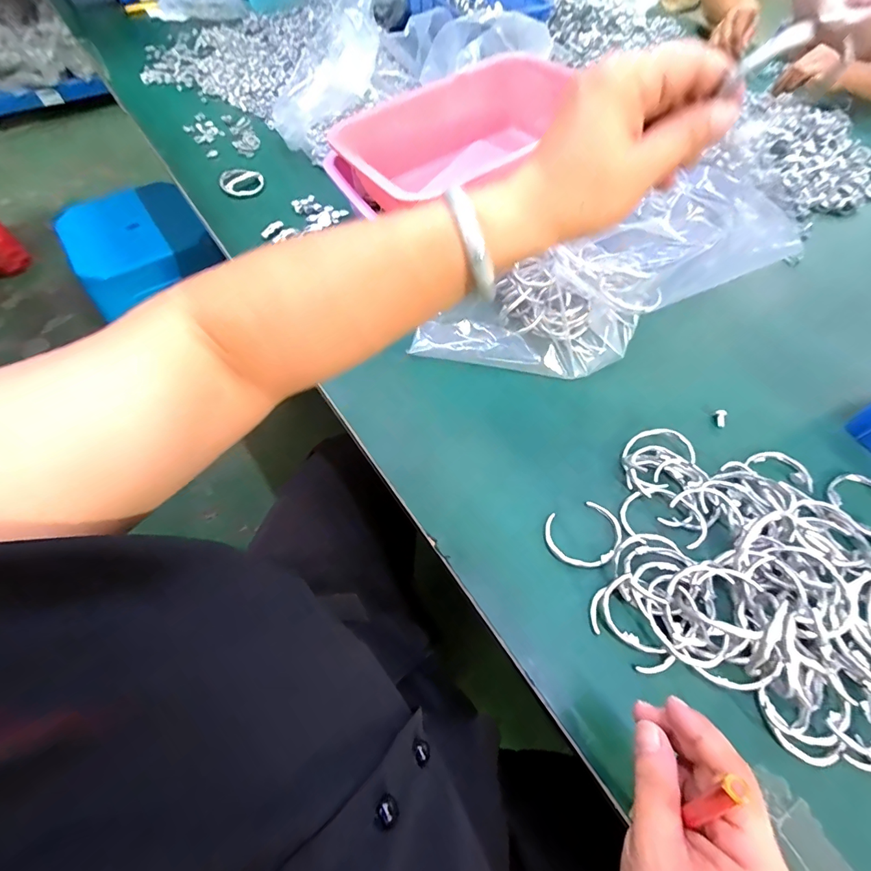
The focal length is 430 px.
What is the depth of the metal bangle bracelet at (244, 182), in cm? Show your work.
Endpoints: (218, 183), (264, 183)
Physical size ≈ 7.0 cm
Apparent size = 264 - 218 = 46 px
Distance = focal length · physical size / apparent size = 430 · 7.0 / 46 = 65.4 cm
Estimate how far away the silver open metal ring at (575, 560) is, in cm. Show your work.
Endpoints: (543, 535), (622, 535)
Physical size ≈ 6.9 cm
Apparent size = 622 - 543 = 79 px
Distance = focal length · physical size / apparent size = 430 · 6.9 / 79 = 37.6 cm
